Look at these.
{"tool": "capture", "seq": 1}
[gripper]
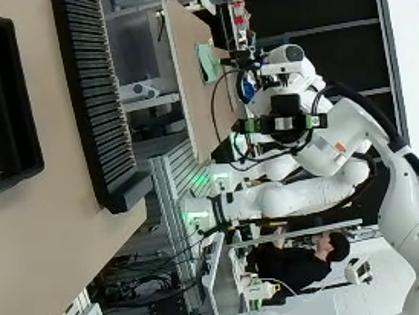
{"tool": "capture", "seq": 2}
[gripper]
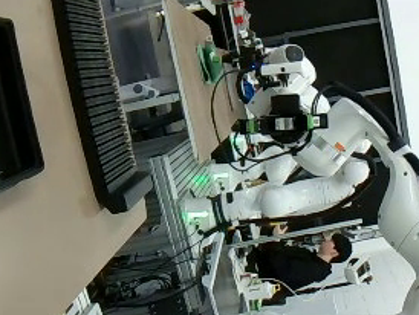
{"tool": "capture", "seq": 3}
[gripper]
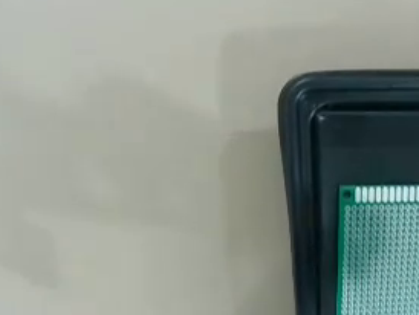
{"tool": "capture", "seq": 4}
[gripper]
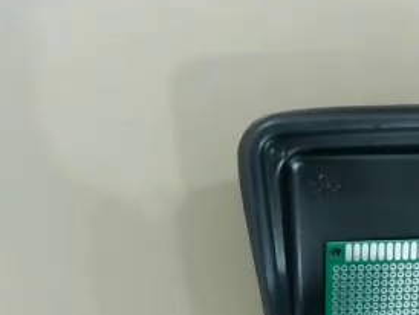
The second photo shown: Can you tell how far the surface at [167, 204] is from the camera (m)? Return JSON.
{"value_m": 1.9}

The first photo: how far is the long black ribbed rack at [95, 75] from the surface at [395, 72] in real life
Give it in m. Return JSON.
{"value_m": 4.6}

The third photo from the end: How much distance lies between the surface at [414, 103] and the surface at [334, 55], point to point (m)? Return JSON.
{"value_m": 0.9}

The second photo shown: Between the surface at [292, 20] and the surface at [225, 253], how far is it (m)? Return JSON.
{"value_m": 3.3}

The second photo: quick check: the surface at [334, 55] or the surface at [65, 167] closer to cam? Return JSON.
{"value": "surface at [65, 167]"}

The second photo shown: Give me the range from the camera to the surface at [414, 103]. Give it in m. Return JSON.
{"value_m": 5.0}

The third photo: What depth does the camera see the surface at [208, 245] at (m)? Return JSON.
{"value_m": 0.2}

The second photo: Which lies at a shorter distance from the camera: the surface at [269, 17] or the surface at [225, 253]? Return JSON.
{"value": "surface at [225, 253]"}

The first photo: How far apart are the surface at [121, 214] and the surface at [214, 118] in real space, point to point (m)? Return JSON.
{"value_m": 1.4}

